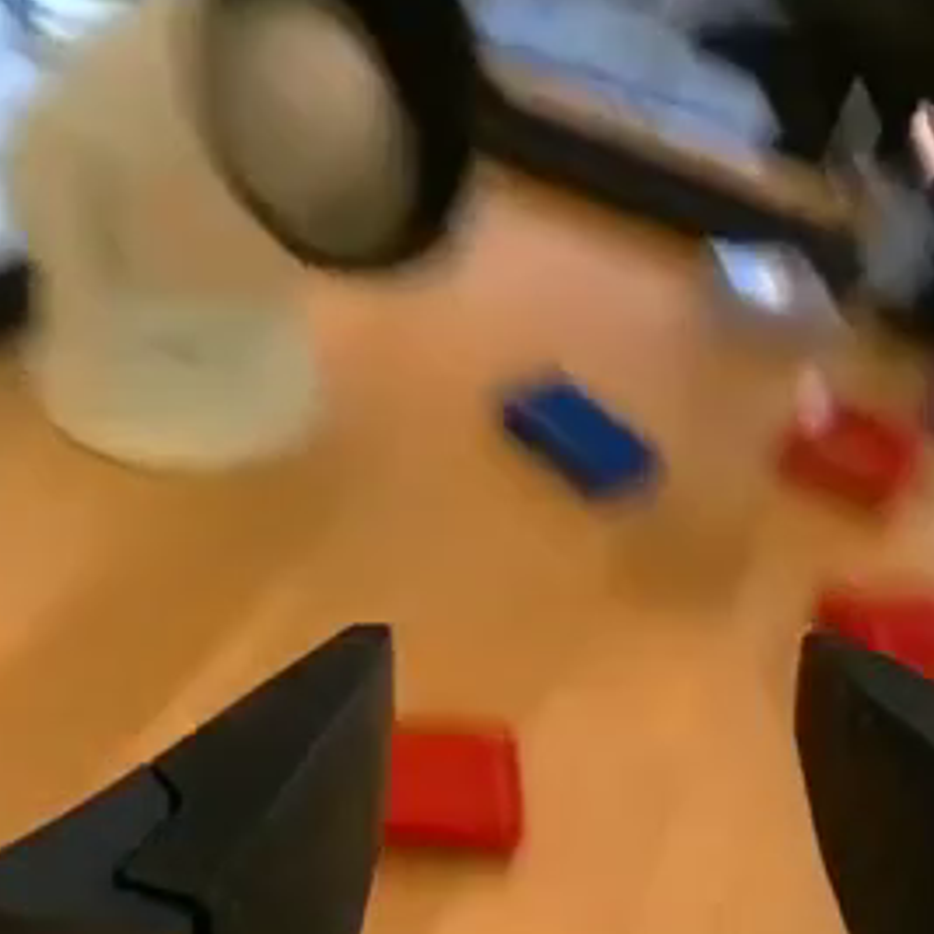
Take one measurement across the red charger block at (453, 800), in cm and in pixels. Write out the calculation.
True size ≈ 3.4 cm
Opposite edges: (453, 725), (453, 848)
Size in pixels = 848 − 725 = 123 px
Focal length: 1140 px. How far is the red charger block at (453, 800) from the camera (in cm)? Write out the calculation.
Distance from the camera = focal length × true size ÷ size in pixels = 1140 × 3.4 ÷ 123 = 31.5 cm
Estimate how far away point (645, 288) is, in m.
0.59
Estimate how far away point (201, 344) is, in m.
0.43
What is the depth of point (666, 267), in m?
0.61
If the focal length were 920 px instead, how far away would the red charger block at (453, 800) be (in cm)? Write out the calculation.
Distance from the camera = focal length × true size ÷ size in pixels = 920 × 3.4 ÷ 123 = 25.4 cm
